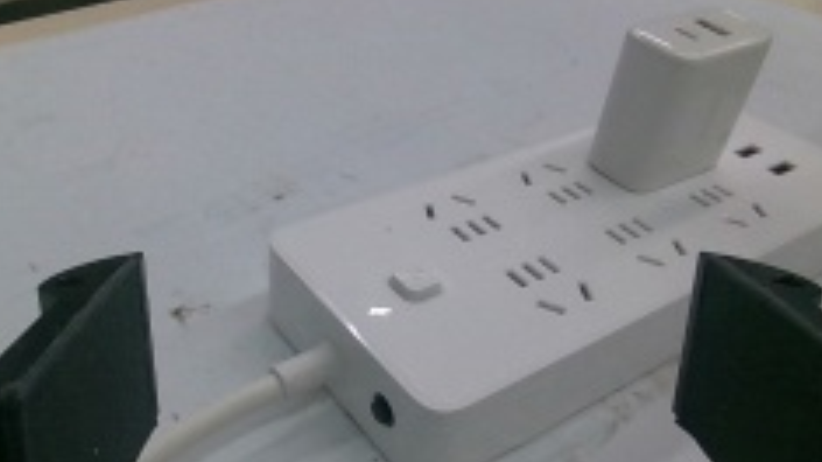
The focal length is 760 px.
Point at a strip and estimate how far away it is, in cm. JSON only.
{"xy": [585, 295], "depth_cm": 21.4}
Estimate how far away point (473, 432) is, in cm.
18.8
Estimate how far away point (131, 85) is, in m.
0.37
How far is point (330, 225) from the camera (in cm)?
23.3
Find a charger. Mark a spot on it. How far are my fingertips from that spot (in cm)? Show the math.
Where the fingertips would meet: at (415, 344), depth ≈ 11.4 cm
Charger: at (676, 96), depth ≈ 23.8 cm
Forward = object depth - fingertip depth = 23.8 - 11.4 = 12.4 cm
Right of the fingertips ≈ 9.3 cm
Down from the fingertips ≈ -7.0 cm
Distance = √(forward² + right² + down²) = √(12.4² + 9.3² + (-7.0)²) = 17.0 cm
